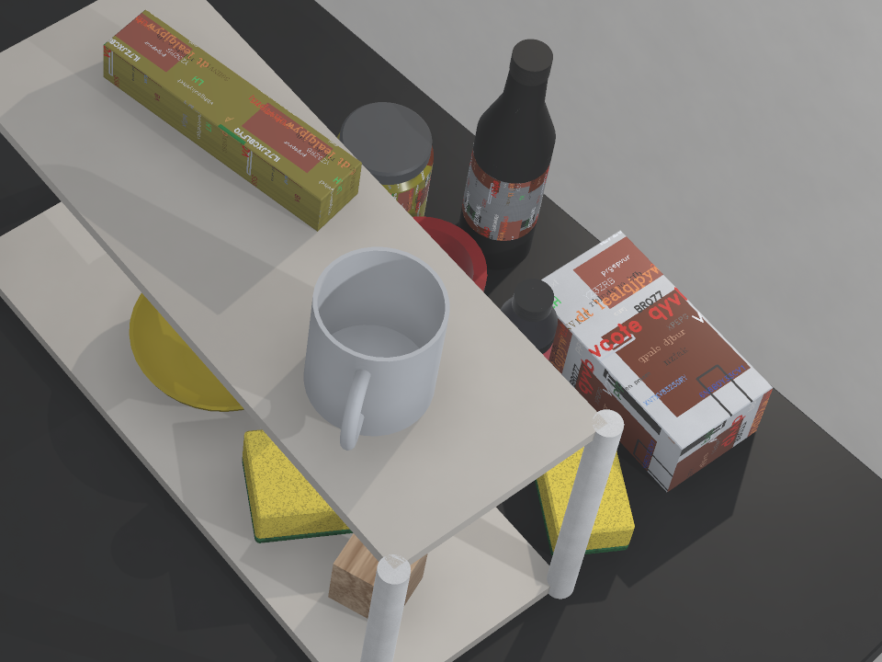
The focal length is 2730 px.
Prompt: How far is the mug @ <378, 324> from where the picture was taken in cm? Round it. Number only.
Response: 182

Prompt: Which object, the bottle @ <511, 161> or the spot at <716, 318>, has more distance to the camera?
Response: spot at <716, 318>

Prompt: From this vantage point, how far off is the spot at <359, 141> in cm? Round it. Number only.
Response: 208

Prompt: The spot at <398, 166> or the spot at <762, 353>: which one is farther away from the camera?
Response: spot at <762, 353>

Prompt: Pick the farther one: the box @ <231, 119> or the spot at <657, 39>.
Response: spot at <657, 39>

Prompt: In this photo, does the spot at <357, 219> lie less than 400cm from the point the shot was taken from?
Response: yep

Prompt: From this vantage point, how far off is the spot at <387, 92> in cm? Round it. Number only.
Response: 223

